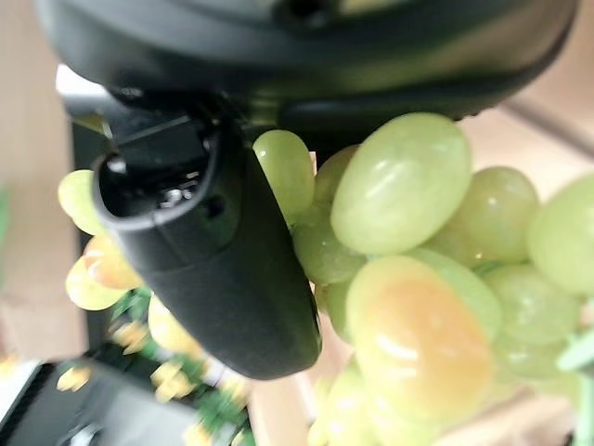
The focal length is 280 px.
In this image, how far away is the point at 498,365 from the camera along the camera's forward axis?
74 millimetres

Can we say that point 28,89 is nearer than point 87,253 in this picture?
No

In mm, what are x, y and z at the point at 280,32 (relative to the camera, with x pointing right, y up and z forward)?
(-2, 32, 46)

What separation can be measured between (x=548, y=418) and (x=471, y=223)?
0.569 ft

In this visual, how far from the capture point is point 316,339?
0.093m

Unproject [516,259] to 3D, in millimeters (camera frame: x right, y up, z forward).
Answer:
(61, -8, 78)

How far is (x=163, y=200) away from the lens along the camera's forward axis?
0.057 metres

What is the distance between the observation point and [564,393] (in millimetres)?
69

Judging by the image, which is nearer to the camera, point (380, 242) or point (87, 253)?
point (380, 242)

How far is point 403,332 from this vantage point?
53 millimetres

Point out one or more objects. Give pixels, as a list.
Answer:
- grapes [408,186]

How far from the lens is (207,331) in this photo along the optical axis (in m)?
0.073

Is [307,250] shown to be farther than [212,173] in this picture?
Yes

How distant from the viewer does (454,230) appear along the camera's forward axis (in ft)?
0.265

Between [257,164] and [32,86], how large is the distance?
0.146 metres

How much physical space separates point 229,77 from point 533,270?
0.086 m

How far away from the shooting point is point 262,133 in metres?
0.080

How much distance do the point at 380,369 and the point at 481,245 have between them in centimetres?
5.0
